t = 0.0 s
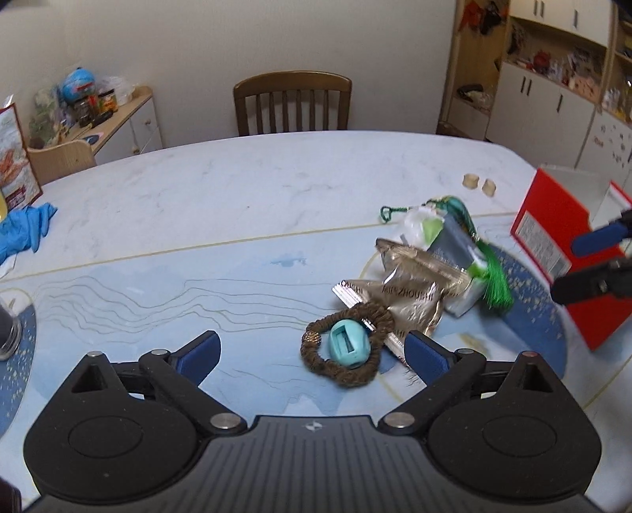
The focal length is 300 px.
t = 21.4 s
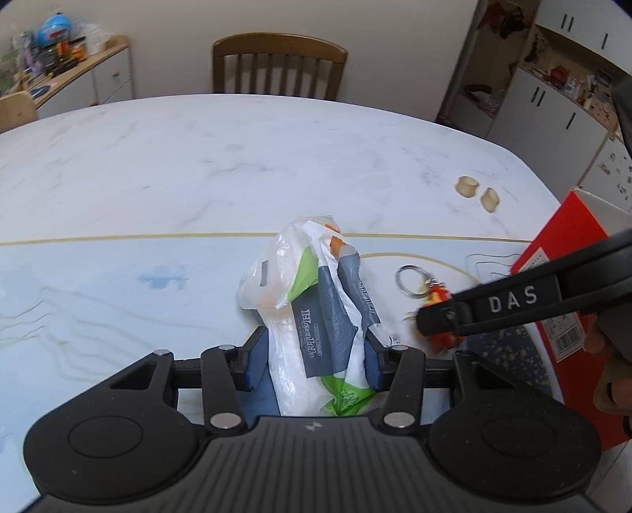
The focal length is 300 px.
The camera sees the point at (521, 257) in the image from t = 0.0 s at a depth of 30.9 centimetres.
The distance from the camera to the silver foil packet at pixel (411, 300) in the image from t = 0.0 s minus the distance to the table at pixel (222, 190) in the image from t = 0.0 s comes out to -16.3 centimetres.
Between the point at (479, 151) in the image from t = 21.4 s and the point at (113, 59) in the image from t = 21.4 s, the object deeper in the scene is the point at (113, 59) in the image from t = 21.4 s.
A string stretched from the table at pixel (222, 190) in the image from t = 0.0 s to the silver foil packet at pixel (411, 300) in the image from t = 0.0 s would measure 29.4 centimetres.
